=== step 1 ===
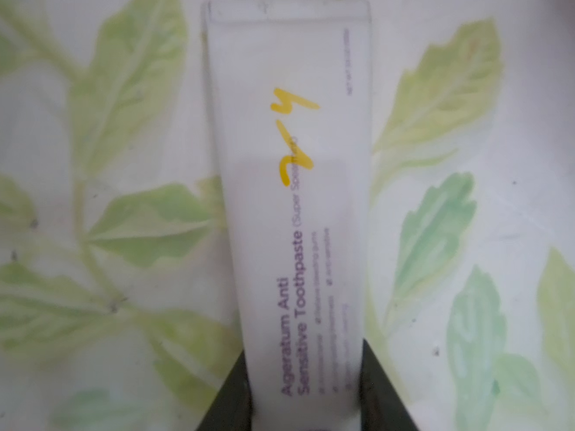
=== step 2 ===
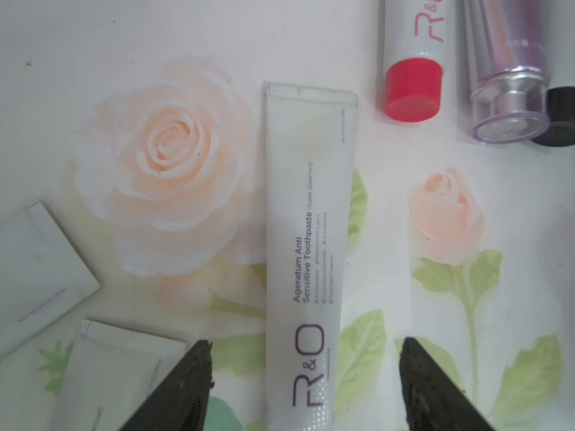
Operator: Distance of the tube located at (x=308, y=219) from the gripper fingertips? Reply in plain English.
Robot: My estimate: 5.6 centimetres.
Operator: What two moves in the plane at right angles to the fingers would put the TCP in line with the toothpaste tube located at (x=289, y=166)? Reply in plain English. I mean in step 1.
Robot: Translate 0.7 centimetres to the left and 5.7 centimetres up.
